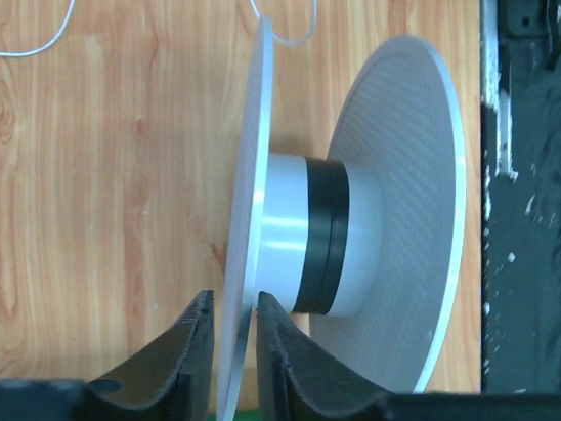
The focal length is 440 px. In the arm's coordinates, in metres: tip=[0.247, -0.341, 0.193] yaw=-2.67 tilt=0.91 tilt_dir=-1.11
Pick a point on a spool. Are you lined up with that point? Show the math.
Spool: at (347, 227)
Going straight down, the gripper lands at: (235, 301)
Error right in the picture: about 0.049 m
Error up in the picture: about 0.028 m
Picture right, in the arm's axes = (cos(yaw), sin(yaw)) = (cos(-2.67), sin(-2.67)) = (-0.891, -0.454)
Picture up, in the arm's axes = (-sin(yaw), cos(yaw)) = (0.454, -0.891)
Move = error right * picture right + error up * picture up = 0.049 * (-0.891, -0.454) + 0.028 * (0.454, -0.891) = (-0.031, -0.047) m
Goal = tip + move = (0.247, -0.341) + (-0.031, -0.047) = (0.216, -0.388) m
Length of the move = sqrt((-0.031)^2 + (-0.047)^2) = 0.056 m
Lined up (within 0.02 m)? 0.056 >= 0.02, so no
